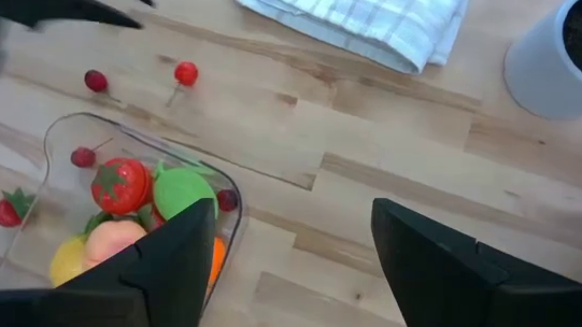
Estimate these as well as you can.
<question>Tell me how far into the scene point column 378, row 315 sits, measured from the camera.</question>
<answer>33.4 centimetres</answer>
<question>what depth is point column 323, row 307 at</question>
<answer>33.6 centimetres</answer>
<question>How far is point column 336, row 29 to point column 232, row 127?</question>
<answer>14.7 centimetres</answer>
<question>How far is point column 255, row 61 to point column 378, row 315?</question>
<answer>28.2 centimetres</answer>
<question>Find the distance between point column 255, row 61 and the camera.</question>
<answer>37.6 centimetres</answer>
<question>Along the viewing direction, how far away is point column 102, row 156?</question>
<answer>36.4 centimetres</answer>
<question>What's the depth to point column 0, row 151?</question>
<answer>36.9 centimetres</answer>
